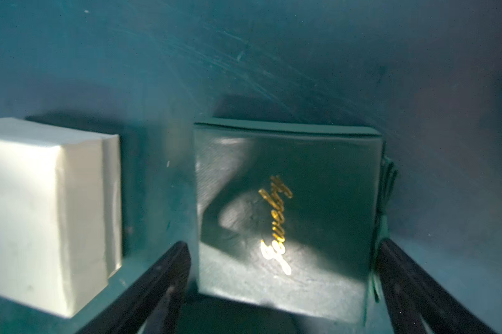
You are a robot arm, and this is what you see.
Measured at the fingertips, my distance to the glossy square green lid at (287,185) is 3.5 cm.
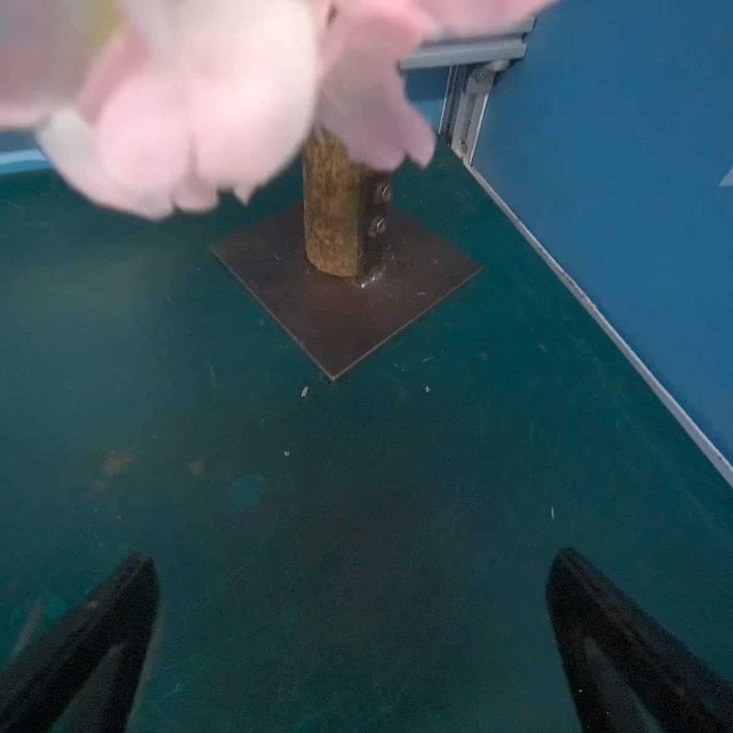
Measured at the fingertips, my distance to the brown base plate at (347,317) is 19.5 cm.
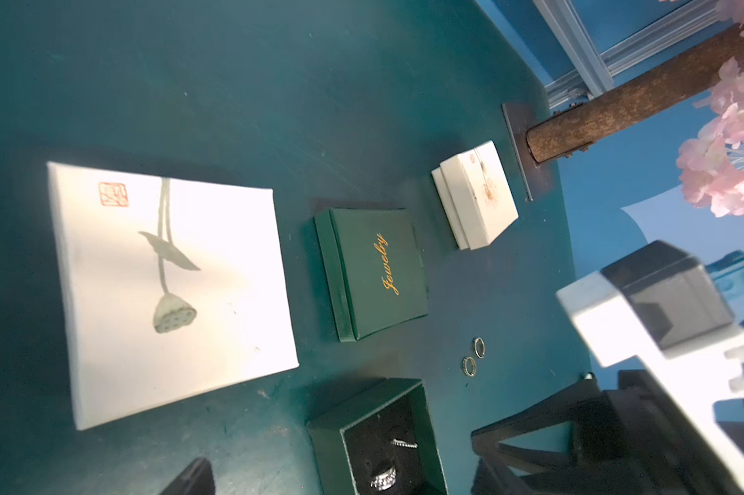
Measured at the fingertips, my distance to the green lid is 14.3 cm.
